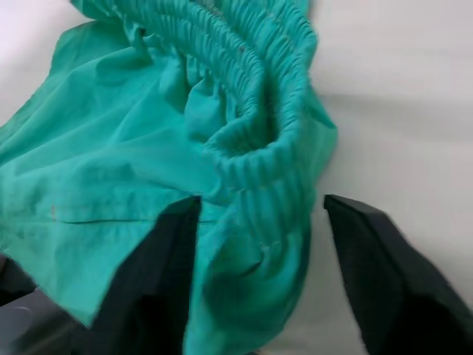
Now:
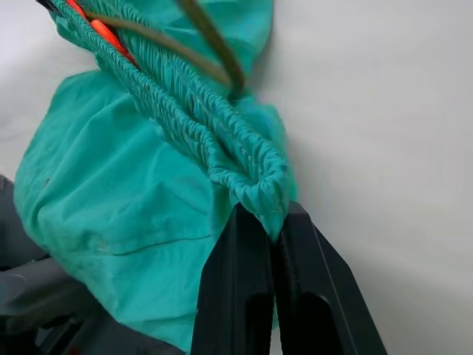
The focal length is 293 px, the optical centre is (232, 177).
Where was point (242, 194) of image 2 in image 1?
moved
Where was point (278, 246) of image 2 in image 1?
on the gripper
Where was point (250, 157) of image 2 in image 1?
moved
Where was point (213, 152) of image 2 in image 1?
moved
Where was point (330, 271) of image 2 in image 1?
on the gripper
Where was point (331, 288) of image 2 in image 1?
on the gripper
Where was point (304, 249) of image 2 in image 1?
on the gripper
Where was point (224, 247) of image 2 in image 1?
on the gripper
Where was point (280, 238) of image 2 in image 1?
on the gripper
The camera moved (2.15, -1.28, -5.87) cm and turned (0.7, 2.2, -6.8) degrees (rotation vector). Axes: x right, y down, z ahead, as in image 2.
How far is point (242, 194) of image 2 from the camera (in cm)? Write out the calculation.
Match in image 1: it moved, so can't triangulate
Depth ≈ 7.0 cm
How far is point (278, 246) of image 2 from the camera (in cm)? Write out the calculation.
Match in image 1: it moves with the camera, so can't triangulate
Depth ≈ 6.9 cm
